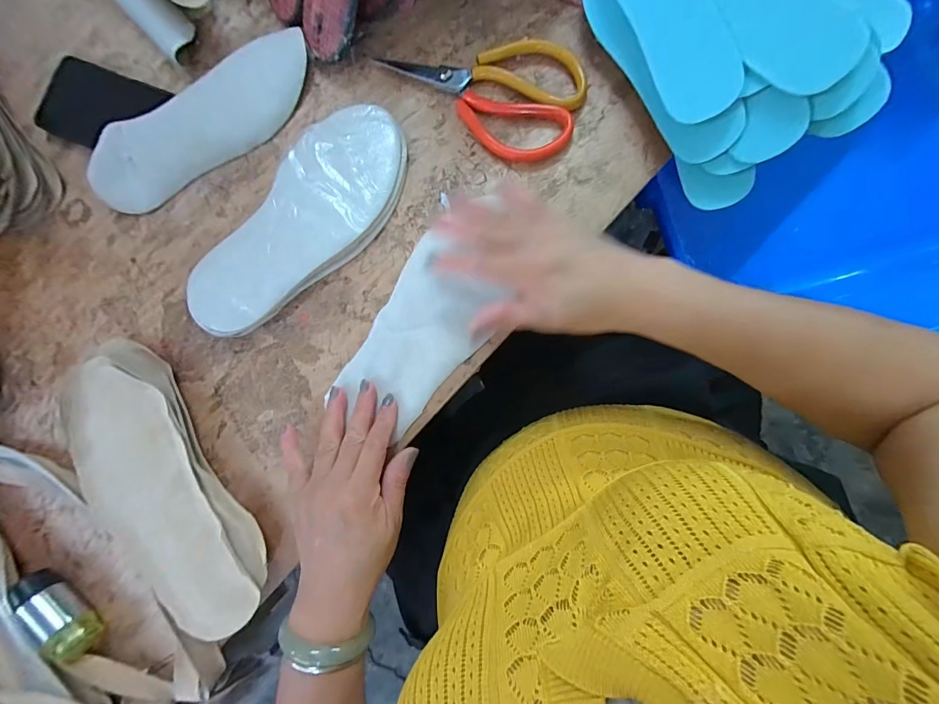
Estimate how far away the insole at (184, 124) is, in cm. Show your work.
Edge pixels: (92, 191), (307, 63)
Real size ≈ 23.6 cm
Size in the image = √((307 − 92)² + (191 − 63)²) = 250 px
Focal length ≈ 390 px
Distance from the camera = focal length × real size / size in the image = 390 × 23.6 / 250 = 36.8 cm
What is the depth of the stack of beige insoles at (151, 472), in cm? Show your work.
Edge pixels: (86, 358), (236, 629)
Real size ≈ 26.6 cm
Size in the image = √((236 − 86)² + (629 − 358)²) = 310 px
Distance from the camera = focal length × real size / size in the image = 390 × 26.6 / 310 = 33.5 cm
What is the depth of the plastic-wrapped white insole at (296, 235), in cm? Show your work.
Edge pixels: (391, 115), (213, 335)
Real size ≈ 25.3 cm
Size in the image = √((391 − 213)² + (335 − 115)²) = 283 px
Distance from the camera = focal length × real size / size in the image = 390 × 25.3 / 283 = 34.9 cm
